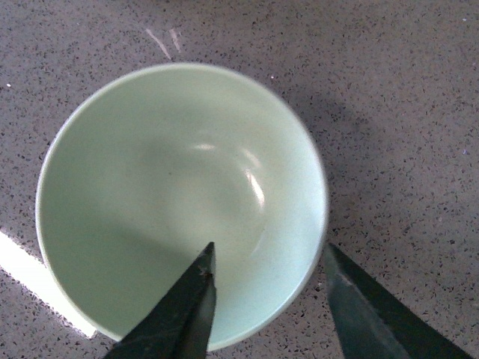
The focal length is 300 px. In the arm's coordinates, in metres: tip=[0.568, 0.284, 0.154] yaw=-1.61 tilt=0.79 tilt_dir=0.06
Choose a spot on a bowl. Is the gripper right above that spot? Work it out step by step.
Bowl: at (183, 156)
Going straight down, the gripper lands at: (264, 255)
Offset right in the picture ≈ -0.054 m
Offset up in the picture ≈ 0.064 m
Picture right, in the arm's axes = (cos(yaw), sin(yaw)) = (cos(-1.61), sin(-1.61)) = (-0.039, -0.999)
Picture up, in the arm's axes = (-sin(yaw), cos(yaw)) = (0.999, -0.039)
Move = offset right * picture right + offset up * picture up = -0.054 * (-0.039, -0.999) + 0.064 * (0.999, -0.039) = (0.066, 0.051) m
Goal = tip + move = (0.568, 0.284) + (0.066, 0.051) = (0.634, 0.335) m
Distance to move = sqrt(0.066^2 + 0.051^2) = 0.083 m
Lined up (within 0.02 m)? 0.083 >= 0.02, so no
